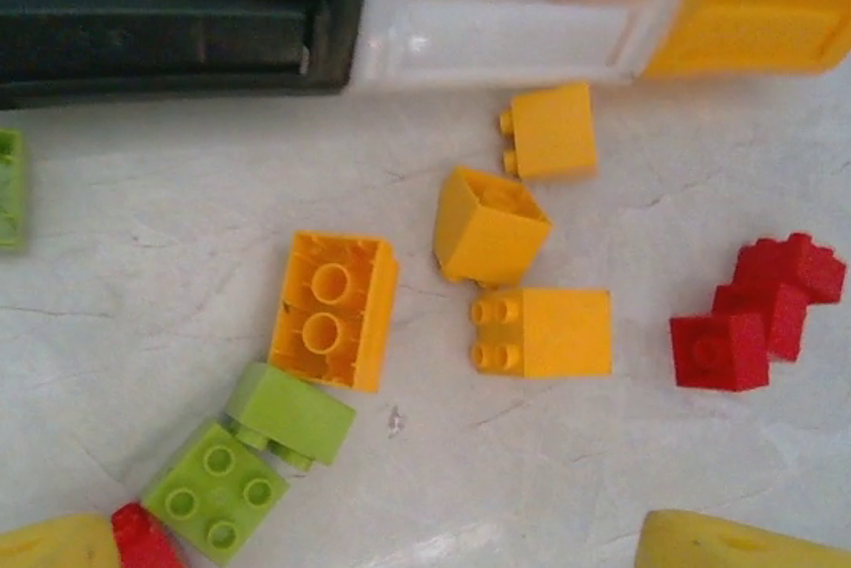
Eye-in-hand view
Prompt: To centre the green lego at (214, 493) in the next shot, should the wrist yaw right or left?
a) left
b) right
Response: a

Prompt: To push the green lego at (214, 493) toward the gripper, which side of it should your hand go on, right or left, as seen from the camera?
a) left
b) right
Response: a

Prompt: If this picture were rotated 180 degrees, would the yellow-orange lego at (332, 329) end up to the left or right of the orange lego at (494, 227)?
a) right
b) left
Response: a

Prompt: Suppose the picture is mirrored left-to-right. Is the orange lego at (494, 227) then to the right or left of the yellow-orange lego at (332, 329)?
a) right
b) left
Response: b

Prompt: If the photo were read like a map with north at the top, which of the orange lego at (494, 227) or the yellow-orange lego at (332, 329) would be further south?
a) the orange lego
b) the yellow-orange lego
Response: b

